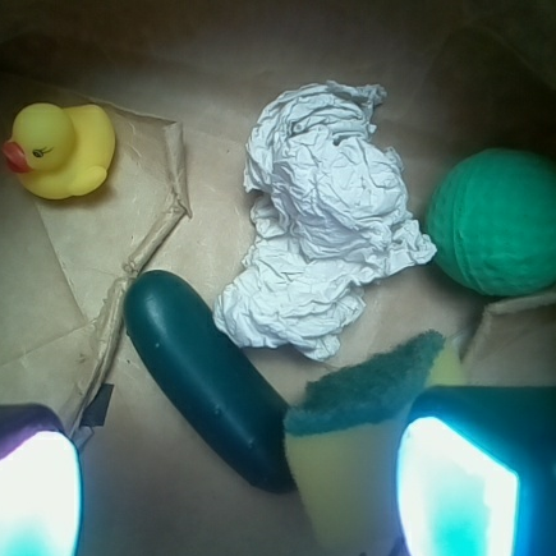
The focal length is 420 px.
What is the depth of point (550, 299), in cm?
11.0
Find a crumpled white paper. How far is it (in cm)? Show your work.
Position in the image: (320, 220)
Edge pixels: (310, 358), (363, 85)
Size in the image = sqrt((363 - 310)^2 + (358 - 85)^2) = 278 px
True size ≈ 7.7 cm
Distance = focal length * true size / size in the image = 420 * 7.7 / 278 = 11.6 cm
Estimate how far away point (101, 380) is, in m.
0.132
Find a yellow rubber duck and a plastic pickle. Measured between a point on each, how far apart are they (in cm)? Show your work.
Yellow rubber duck: pixel (63, 152), depth ≈ 12.5 cm
Plastic pickle: pixel (211, 375), depth ≈ 11.6 cm
Gap in the image plane ≈ 7.8 cm
Depth gap = 12.5 - 11.6 = 0.9 cm
Distance = sqrt(gap in the image plane^2 + depth gap^2) = sqrt(7.8^2 + 0.9^2) = 7.9 cm
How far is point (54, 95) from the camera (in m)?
0.148
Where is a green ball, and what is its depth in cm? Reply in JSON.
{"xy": [506, 223], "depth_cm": 10.1}
